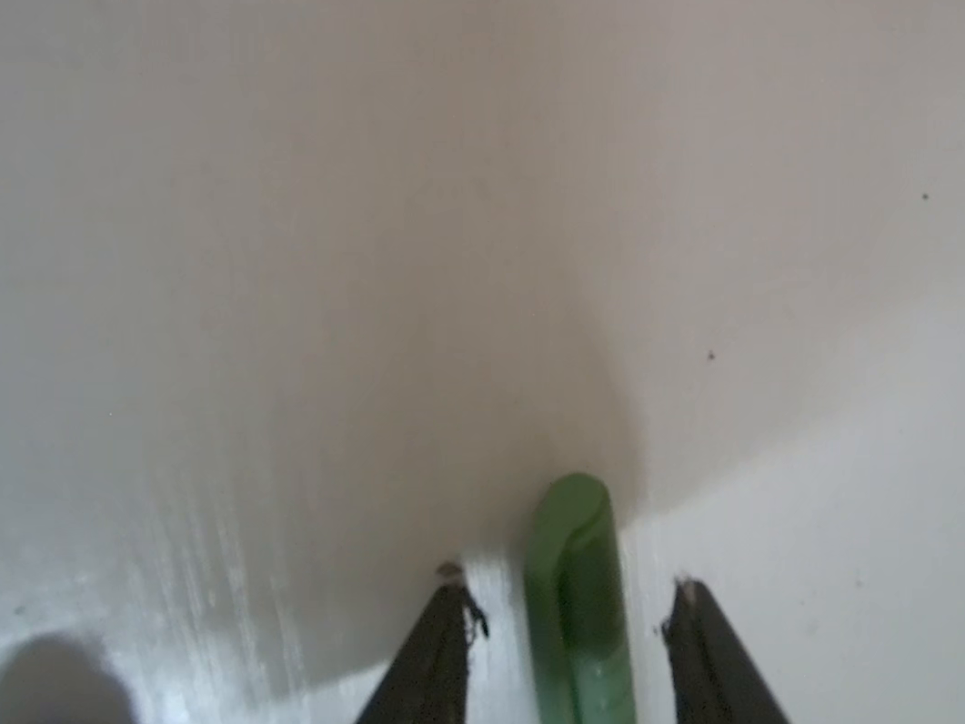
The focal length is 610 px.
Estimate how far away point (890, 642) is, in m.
0.15
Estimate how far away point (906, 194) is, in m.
0.12
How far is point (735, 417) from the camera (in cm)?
11.5
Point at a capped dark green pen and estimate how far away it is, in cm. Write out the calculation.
Pixel: (578, 648)
Endpoints: (531, 660), (629, 650)
Span in the image = sqrt((629 - 531)**2 + (660 - 650)**2) = 99 px
Actual span ~ 1.6 cm
Distance = focal length * actual span / span in the image = 610 * 1.6 / 99 = 9.9 cm
